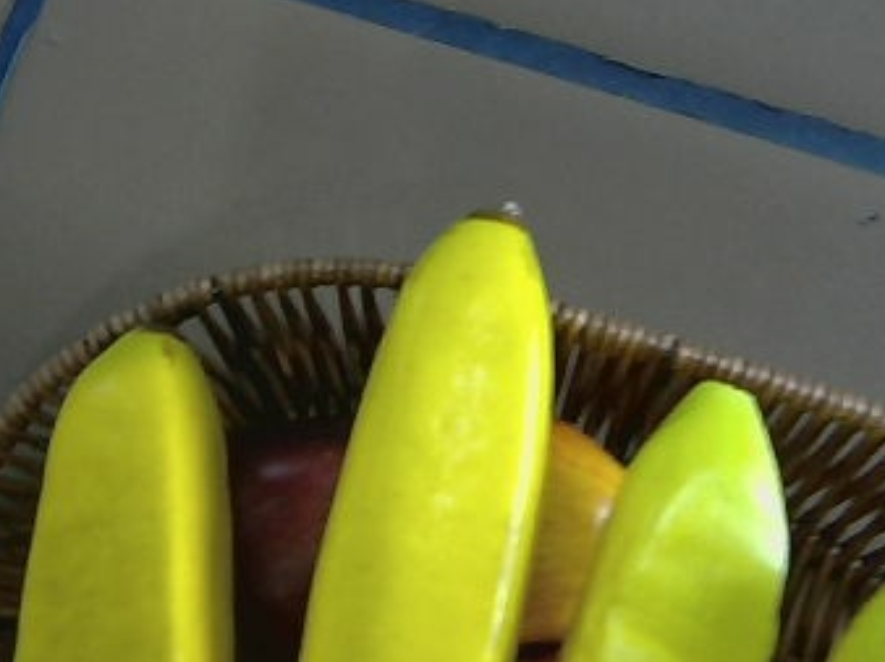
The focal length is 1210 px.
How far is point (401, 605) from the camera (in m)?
0.221
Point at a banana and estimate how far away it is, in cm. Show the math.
Position in the image: (415, 605)
Edge pixels: (337, 491), (534, 523)
Apparent span = sqrt((534 - 337)**2 + (523 - 491)**2) = 200 px
True span ~ 3.8 cm
Depth = focal length * true span / apparent span = 1210 * 3.8 / 200 = 23.0 cm
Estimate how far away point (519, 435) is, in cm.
23.6
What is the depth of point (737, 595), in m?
0.222
